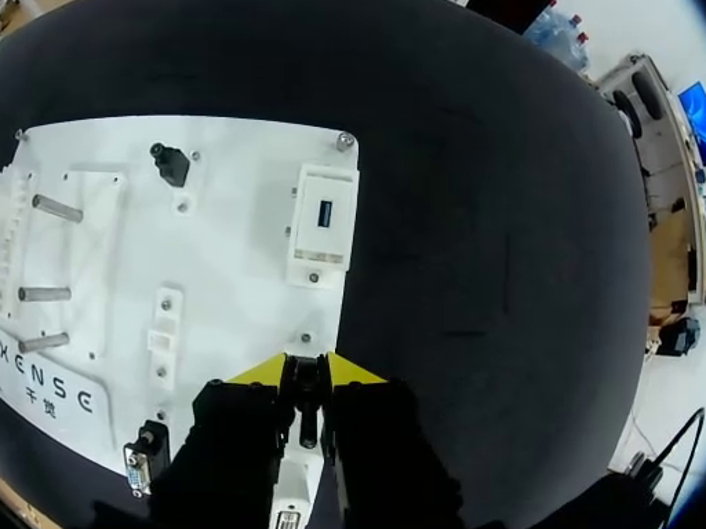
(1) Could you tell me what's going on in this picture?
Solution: A black gripper with yellow tips is poised over the edge of a white board fitted with connectors and metal pegs, which rests on a dark surface in a room.
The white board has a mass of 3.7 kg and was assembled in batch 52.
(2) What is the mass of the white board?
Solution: The white board has a mass of 3.7 kg.
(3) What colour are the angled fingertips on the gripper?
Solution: Yellow
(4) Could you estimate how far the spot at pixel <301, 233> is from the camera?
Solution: 127 millimetres
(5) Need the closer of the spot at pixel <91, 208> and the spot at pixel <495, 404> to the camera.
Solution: the spot at pixel <91, 208>
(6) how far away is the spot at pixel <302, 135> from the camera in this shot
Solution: 151 millimetres
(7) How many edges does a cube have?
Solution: A cube has 12 edges.
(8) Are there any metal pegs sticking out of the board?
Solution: Yes, there are.
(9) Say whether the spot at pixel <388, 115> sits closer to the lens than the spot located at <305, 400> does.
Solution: no
